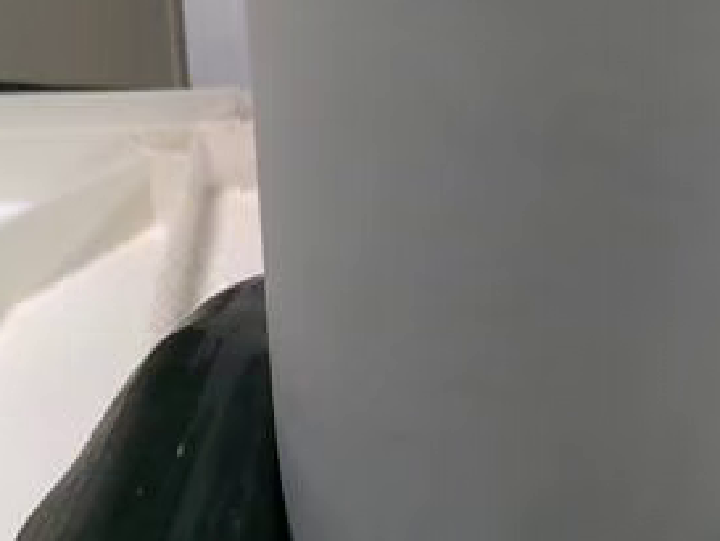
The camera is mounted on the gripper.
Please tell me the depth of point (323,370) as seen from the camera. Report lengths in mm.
approx. 62 mm
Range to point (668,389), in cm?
approx. 5.6 cm
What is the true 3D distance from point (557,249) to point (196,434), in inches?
approx. 1.0 in
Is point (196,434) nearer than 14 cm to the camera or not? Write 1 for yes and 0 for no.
1
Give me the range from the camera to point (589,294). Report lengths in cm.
approx. 5.4 cm
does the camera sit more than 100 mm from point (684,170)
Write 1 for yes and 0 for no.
0
